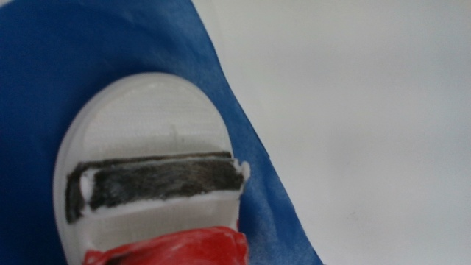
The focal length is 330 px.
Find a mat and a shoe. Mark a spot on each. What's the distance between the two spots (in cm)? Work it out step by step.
Mat: at (44, 66), depth: about 10.4 cm
Shoe: at (147, 126), depth: about 10.5 cm
Offset in the image plane: about 3.7 cm
Depth offset = 10.5 - 10.4 = 0.1 cm
Total distance = sqrt(offset in the image plane^2 + depth offset^2) = sqrt(3.7^2 + 0.1^2) = 3.7 cm
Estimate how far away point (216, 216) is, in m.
0.113
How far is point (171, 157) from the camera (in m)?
0.104
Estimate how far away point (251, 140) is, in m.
0.140
